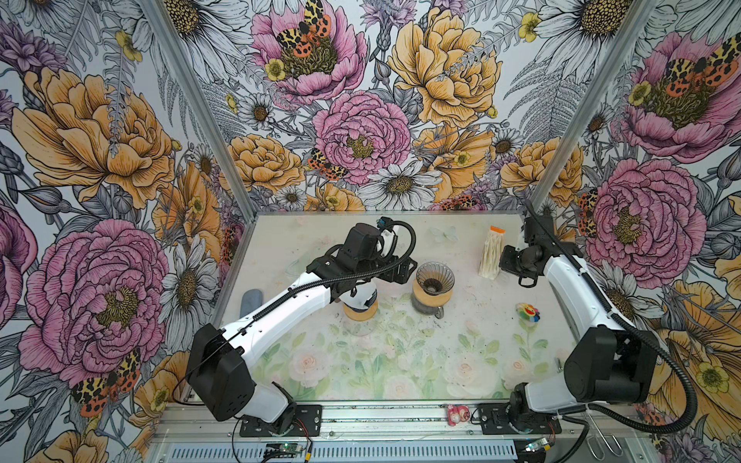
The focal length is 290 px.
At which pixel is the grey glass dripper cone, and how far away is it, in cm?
(437, 279), 89.7 cm
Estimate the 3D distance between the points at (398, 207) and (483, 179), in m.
0.361
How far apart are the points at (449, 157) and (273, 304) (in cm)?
84.2
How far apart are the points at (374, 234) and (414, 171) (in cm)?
60.2
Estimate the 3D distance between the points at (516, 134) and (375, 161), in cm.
49.6
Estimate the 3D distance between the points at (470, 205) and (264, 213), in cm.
89.0
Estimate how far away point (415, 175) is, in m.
1.135
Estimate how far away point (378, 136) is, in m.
1.010
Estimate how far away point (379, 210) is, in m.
1.278
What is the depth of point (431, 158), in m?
1.079
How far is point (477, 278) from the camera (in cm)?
103.9
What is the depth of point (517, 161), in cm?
109.1
